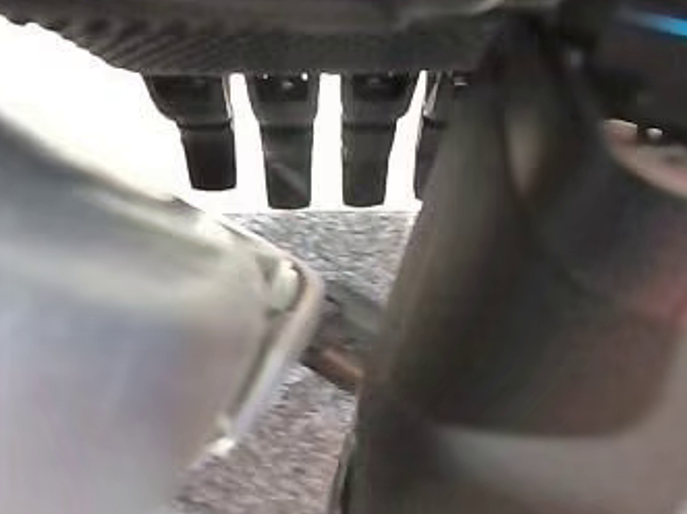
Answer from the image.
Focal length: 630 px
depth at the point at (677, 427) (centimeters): 7.4
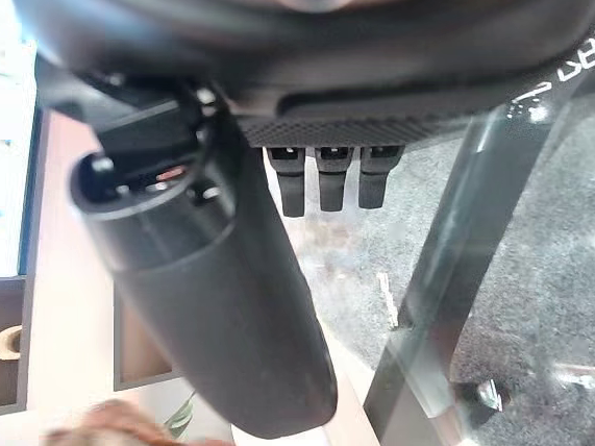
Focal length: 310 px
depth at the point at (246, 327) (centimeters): 8.2
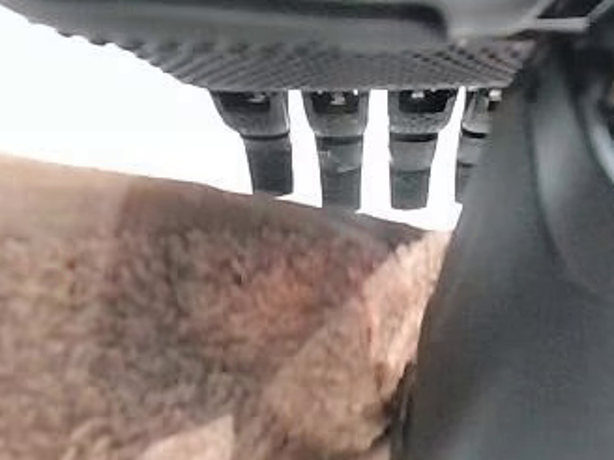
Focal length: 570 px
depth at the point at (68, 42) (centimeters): 23.3
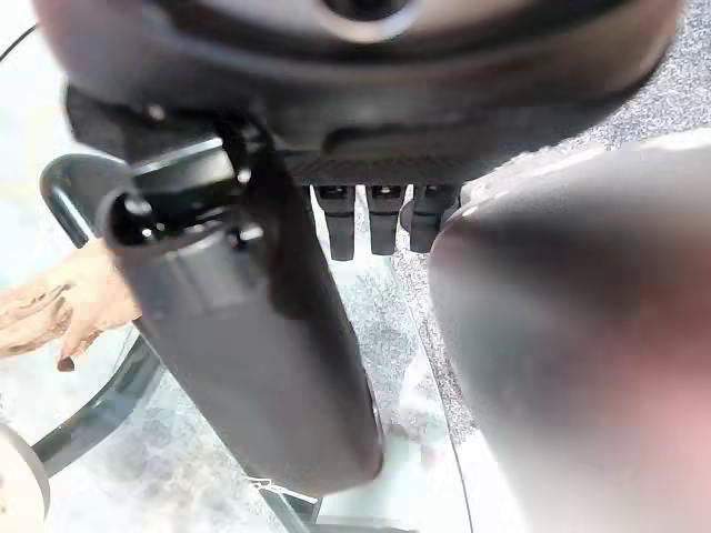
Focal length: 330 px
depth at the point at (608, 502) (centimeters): 5.1
